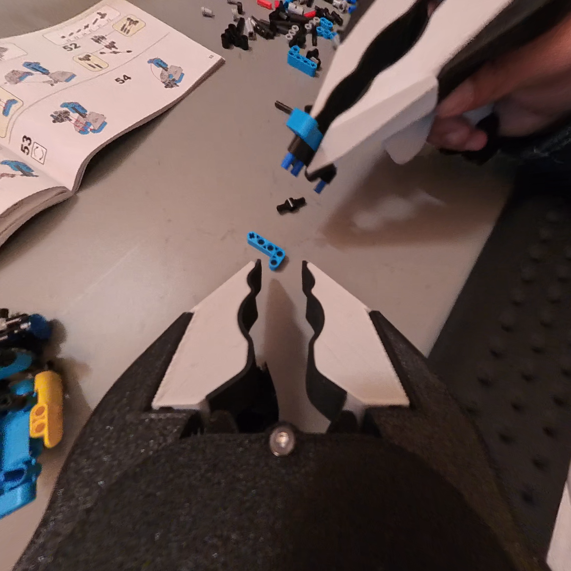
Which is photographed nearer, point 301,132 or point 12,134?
point 301,132

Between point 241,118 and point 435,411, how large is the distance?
247 mm

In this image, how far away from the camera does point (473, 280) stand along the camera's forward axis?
0.606 ft

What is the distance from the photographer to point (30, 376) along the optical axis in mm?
129

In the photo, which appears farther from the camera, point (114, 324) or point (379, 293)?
point (379, 293)

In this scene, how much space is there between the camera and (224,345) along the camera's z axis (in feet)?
0.260

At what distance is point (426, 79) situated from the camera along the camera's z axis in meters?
0.100

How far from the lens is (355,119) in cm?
11.2

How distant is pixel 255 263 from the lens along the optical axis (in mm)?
127

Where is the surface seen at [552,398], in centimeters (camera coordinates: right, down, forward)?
(17.2, 7.3, 15.5)

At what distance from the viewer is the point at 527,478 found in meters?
0.139

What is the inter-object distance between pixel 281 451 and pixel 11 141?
0.268 meters

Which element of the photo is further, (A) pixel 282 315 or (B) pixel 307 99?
(B) pixel 307 99

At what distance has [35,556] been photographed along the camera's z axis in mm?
40

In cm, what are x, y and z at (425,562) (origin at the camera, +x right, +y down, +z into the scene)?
(2.2, 4.3, 3.7)

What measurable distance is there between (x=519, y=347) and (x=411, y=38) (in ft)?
0.642

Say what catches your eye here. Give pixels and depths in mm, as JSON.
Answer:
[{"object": "blue-and-yellow model", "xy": [24, 417], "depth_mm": 118}, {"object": "blue L-shaped beam", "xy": [266, 249], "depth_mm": 173}, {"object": "grey table", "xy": [154, 216], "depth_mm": 177}]

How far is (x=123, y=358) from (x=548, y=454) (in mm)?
266
